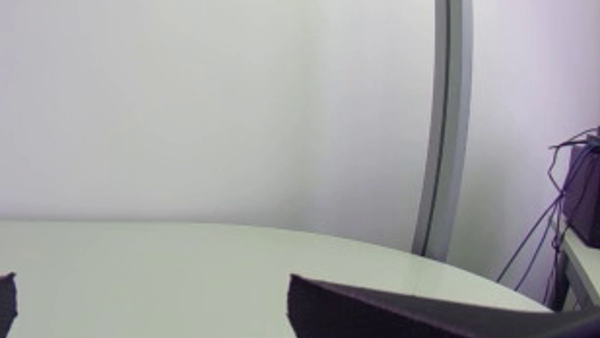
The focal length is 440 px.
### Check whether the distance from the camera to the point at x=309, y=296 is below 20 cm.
Yes

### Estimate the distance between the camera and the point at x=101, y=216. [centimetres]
From the viewpoint of this photo, the point at x=101, y=216 is 73.3 cm away.

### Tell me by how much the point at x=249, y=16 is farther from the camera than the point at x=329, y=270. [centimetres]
Subtracting the depth of the point at x=329, y=270 from that of the point at x=249, y=16 gives 13.6 cm.

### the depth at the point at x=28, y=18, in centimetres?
The camera sees the point at x=28, y=18 at a depth of 61.3 cm.

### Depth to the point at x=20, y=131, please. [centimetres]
The depth of the point at x=20, y=131 is 64.4 cm.

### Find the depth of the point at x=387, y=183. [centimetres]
The distance from the camera to the point at x=387, y=183 comes out to 96.5 cm.

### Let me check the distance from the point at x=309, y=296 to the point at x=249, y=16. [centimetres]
The direct distance between the point at x=309, y=296 and the point at x=249, y=16 works out to 73.7 cm.

